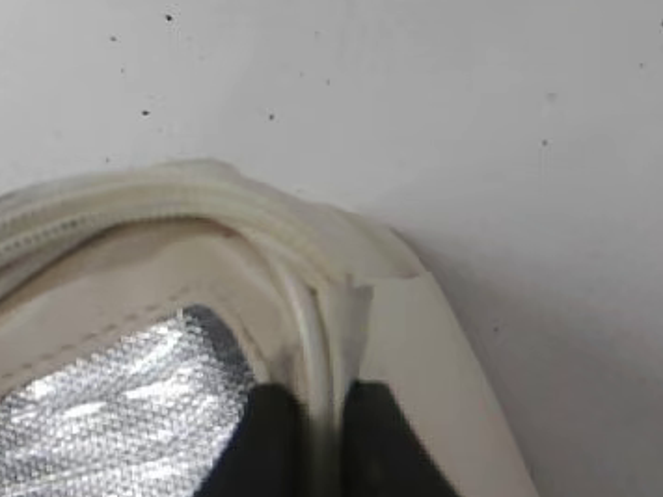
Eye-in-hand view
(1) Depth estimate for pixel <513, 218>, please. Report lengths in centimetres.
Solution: 22.3 centimetres or so.
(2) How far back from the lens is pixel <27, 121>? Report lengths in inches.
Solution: Looks like 10.4 inches.
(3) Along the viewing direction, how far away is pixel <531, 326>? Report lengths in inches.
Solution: I'd estimate 8.8 inches.
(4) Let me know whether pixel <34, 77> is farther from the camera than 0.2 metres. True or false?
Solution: true
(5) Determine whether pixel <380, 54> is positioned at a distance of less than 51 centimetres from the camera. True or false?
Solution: true
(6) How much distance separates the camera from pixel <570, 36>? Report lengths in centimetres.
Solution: I'd say 21.9 centimetres.
